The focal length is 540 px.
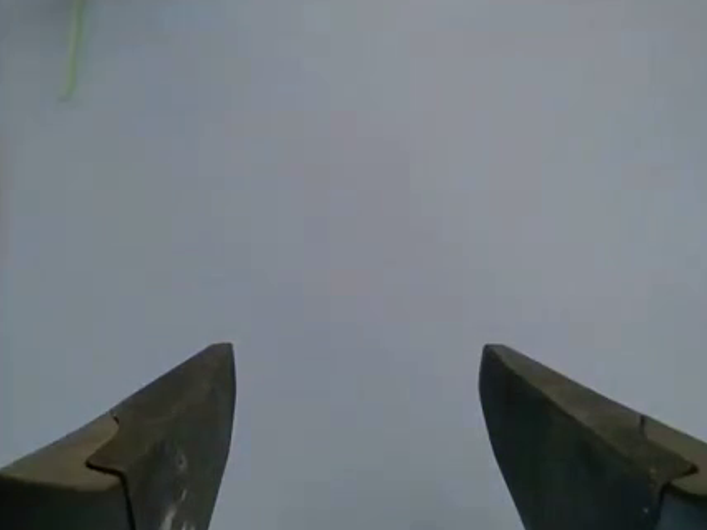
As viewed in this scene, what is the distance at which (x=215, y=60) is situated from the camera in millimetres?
415

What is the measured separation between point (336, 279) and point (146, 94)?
0.230m

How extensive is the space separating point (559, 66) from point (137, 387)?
0.347 meters

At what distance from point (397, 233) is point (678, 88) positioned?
180mm

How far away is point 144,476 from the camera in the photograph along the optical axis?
60 mm

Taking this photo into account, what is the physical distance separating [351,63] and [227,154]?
0.110 m

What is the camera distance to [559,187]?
0.325 m

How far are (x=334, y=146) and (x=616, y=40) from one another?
18.4 cm

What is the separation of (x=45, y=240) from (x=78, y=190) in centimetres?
4.8

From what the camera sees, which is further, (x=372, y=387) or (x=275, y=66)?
(x=275, y=66)

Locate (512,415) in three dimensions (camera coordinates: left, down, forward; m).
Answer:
(-0.027, 0.026, 0.093)

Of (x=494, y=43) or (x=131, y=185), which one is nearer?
(x=494, y=43)

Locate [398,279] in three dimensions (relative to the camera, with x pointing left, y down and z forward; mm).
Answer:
(-27, 9, 334)

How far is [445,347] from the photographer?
317mm

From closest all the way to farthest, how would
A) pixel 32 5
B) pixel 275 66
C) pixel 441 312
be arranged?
1. pixel 441 312
2. pixel 275 66
3. pixel 32 5

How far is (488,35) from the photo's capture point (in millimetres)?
362

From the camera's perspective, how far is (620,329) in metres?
0.297

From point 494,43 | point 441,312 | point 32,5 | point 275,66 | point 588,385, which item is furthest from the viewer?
point 32,5

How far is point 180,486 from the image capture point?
72 mm

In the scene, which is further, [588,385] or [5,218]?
[5,218]

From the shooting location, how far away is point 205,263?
0.371 m

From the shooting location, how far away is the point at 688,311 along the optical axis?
0.292 metres

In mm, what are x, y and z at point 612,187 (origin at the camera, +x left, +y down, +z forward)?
(-147, -44, 318)
